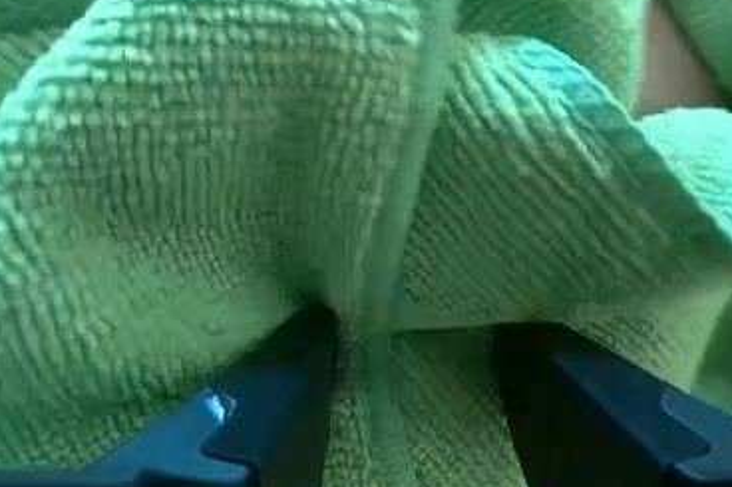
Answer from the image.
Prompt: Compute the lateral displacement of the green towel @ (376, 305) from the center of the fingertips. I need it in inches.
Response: The off-center distance of the green towel @ (376, 305) from the gripper centerline is 0.4 inches left.

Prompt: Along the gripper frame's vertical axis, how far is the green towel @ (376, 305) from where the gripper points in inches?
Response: For the arm to point straight at the green towel @ (376, 305), its up/down shift in the gripper's own frame is 0.5 inches up.

